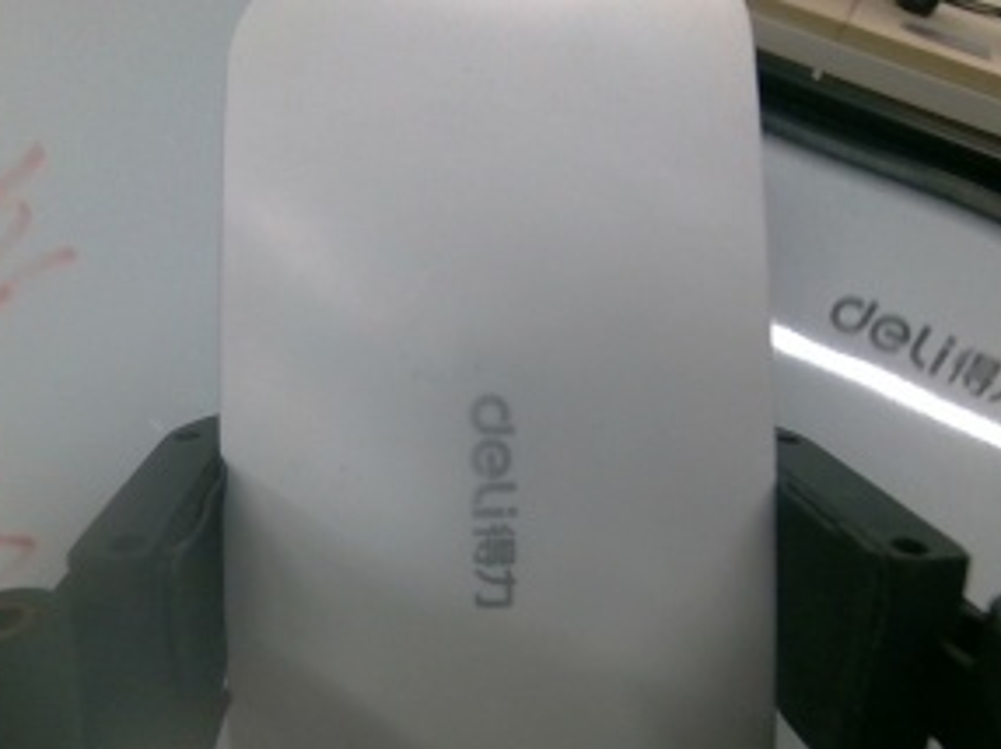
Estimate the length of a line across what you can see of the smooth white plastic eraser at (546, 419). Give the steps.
Physical size ≈ 6.0 cm
Edge pixels: (222, 419), (768, 419)
Apparent size = 768 − 222 = 546 px
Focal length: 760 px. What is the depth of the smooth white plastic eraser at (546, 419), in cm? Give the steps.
Depth = focal length × physical size ÷ apparent size = 760 × 6.0 ÷ 546 = 8.4 cm
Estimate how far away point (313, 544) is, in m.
0.083
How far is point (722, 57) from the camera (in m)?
0.085
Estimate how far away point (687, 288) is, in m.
0.082
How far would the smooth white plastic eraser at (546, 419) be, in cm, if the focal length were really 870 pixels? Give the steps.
Depth = focal length × physical size ÷ apparent size = 870 × 6.0 ÷ 546 = 9.6 cm
